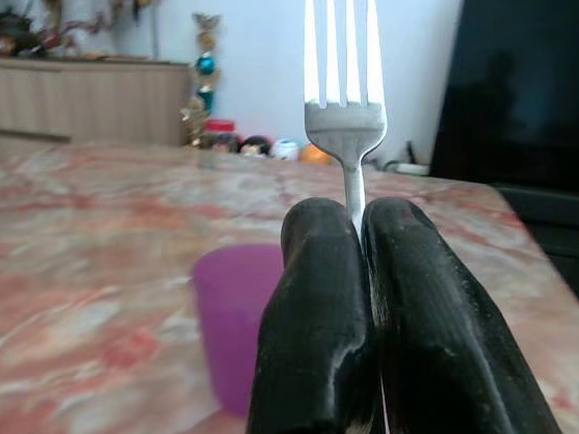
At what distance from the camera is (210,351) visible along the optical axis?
9.06 inches

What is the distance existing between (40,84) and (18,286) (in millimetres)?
832

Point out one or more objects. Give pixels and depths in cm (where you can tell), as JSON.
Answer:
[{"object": "cup", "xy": [233, 316]}, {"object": "fork", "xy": [345, 129], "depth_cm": 11.8}]

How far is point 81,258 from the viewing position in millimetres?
420

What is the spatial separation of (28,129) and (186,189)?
0.669m

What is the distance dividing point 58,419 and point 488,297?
25.5 centimetres

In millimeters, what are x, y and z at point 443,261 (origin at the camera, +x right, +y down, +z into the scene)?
(26, 7, 70)

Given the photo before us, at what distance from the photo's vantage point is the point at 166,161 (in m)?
0.835

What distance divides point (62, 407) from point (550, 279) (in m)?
0.455

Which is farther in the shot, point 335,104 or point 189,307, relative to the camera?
point 189,307

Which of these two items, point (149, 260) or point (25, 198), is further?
point (25, 198)

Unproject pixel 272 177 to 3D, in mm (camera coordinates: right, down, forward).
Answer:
(-30, -74, 766)

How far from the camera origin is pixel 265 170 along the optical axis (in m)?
0.805

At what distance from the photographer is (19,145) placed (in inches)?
43.29

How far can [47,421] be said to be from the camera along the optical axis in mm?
235

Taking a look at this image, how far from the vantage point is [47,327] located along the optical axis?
0.313 metres

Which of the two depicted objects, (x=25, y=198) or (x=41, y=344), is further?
(x=25, y=198)

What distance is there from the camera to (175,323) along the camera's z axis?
0.326 metres
